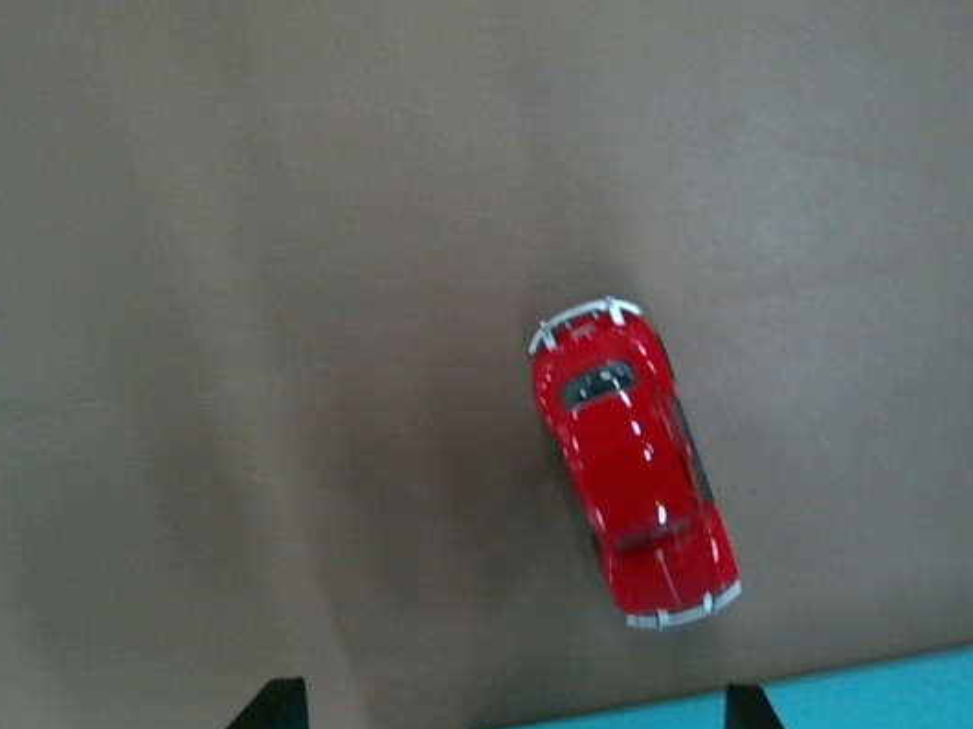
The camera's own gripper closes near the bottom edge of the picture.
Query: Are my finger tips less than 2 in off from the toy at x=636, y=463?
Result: nope
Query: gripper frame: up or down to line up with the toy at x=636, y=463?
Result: up
